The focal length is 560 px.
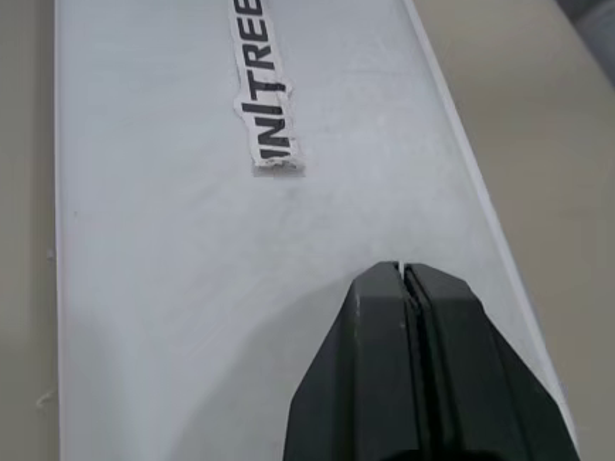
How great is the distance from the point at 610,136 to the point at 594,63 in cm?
3.2

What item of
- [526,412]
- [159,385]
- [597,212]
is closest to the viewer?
[526,412]

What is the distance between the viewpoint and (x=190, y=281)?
10.8 cm

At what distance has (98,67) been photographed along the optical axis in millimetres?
126

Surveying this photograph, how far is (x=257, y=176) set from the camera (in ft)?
0.39

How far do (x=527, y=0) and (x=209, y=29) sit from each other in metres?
0.11

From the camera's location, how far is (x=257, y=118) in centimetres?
12.4

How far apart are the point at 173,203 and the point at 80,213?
0.02 meters

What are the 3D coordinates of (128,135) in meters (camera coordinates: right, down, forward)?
(-0.037, -0.020, 0.121)

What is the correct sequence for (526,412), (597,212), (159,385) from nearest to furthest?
(526,412) → (159,385) → (597,212)

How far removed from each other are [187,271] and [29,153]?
0.133 feet

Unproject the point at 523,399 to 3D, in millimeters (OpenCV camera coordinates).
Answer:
(25, 20, 63)

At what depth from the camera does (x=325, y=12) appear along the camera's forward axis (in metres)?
0.14

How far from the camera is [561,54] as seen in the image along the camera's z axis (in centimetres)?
16.8

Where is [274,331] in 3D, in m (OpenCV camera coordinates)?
(-0.006, 0.018, 0.100)

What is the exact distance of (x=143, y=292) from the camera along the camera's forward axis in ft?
0.35

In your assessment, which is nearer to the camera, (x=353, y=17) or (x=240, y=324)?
(x=240, y=324)

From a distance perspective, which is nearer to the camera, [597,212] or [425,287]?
[425,287]

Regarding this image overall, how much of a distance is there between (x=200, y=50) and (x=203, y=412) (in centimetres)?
8.1

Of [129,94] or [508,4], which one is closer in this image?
[129,94]

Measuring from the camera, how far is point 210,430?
9.4 centimetres

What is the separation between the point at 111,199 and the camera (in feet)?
0.37

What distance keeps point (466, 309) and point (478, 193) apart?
6.0 centimetres
